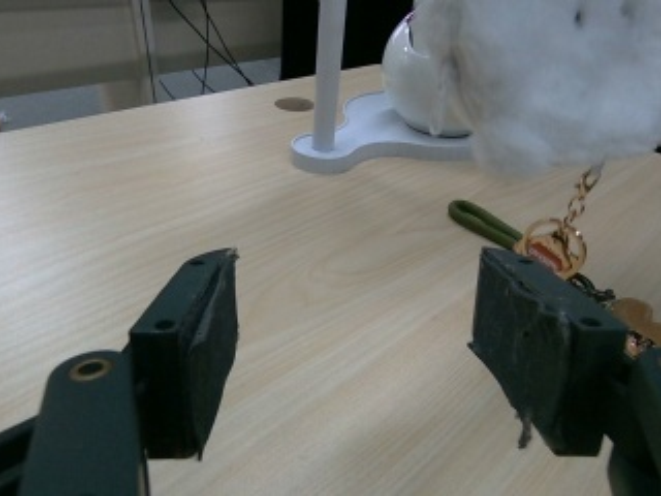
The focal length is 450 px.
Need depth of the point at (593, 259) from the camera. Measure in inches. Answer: 12.7 in
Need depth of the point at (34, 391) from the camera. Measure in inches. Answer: 7.8 in
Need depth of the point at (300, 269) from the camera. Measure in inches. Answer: 11.2 in
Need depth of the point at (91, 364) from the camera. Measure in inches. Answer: 2.5 in
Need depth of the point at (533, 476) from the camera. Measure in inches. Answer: 7.4 in
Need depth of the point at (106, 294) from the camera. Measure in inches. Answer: 9.9 in
